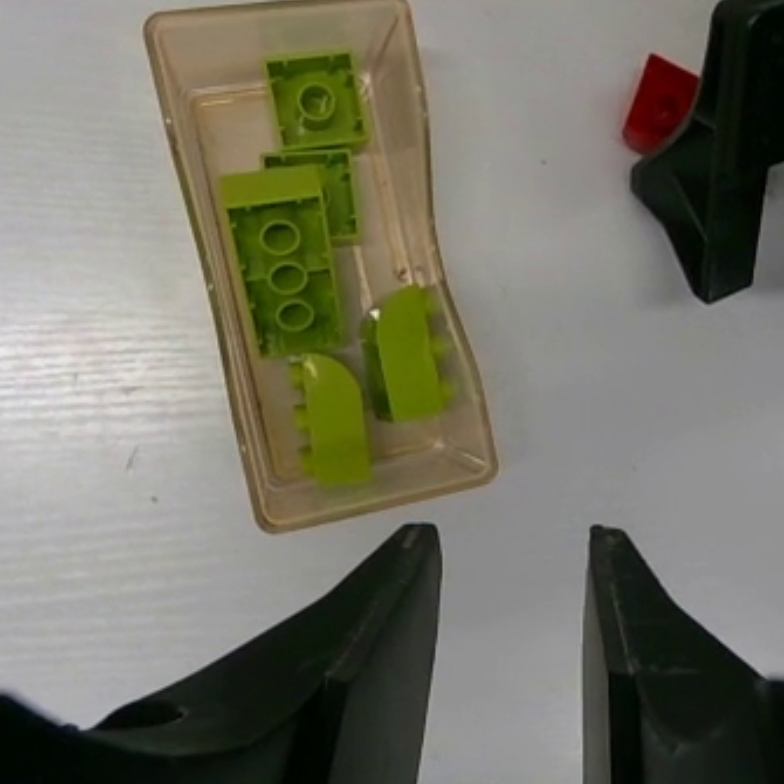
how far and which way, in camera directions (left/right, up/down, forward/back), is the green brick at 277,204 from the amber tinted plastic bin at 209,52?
2.2 centimeters right; 4.9 centimeters down; 0.1 centimeters forward

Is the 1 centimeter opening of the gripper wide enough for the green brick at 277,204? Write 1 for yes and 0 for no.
0

